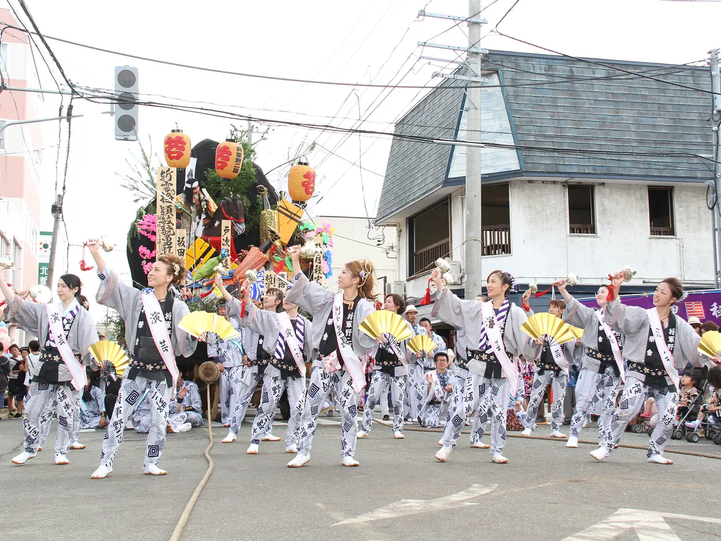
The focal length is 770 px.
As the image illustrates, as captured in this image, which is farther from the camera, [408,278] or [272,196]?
[408,278]

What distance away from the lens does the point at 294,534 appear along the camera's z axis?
420 cm

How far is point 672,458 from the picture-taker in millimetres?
8036

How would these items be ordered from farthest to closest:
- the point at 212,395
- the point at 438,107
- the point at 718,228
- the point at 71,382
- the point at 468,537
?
the point at 438,107, the point at 718,228, the point at 212,395, the point at 71,382, the point at 468,537

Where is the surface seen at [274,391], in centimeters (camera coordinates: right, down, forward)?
(-97, 136, 867)

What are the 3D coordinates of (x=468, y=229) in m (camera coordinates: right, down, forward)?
(2.02, -0.75, 14.35)

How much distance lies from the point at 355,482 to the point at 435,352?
7061 millimetres

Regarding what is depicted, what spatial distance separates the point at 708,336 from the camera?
7.40 meters

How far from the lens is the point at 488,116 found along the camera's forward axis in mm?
20225

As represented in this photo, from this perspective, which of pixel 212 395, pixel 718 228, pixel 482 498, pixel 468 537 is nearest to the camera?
pixel 468 537

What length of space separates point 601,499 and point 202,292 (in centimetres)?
1151

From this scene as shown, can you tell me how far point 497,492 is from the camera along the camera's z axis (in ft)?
18.5

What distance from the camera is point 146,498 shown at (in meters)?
5.43

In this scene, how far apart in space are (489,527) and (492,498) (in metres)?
0.98

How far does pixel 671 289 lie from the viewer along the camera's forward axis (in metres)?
7.58

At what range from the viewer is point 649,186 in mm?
20596

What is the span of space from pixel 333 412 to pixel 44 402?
8684 millimetres

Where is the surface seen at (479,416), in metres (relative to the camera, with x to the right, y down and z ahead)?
(1.23, 1.51, 7.97)

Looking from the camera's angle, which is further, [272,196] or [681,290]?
[272,196]

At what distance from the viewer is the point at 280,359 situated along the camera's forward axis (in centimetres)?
861

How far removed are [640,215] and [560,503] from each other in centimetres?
1660

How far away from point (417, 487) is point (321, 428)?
20.6ft

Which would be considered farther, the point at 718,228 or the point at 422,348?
the point at 718,228
